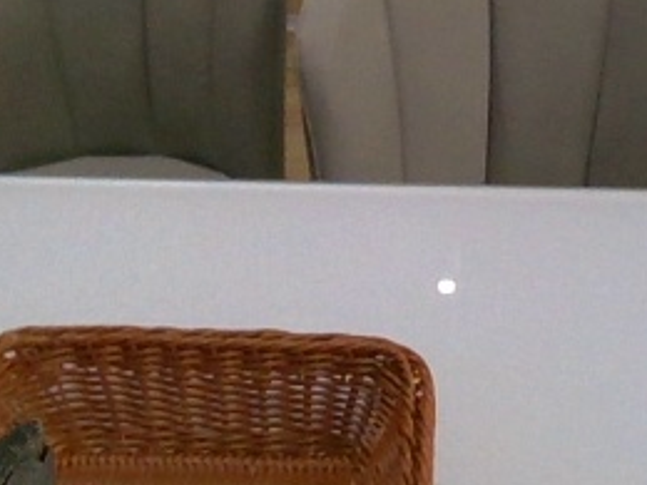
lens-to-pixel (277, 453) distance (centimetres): 54.8
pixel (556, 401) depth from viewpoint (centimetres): 60.3
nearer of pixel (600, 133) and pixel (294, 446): pixel (294, 446)
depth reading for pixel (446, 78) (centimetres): 107.1
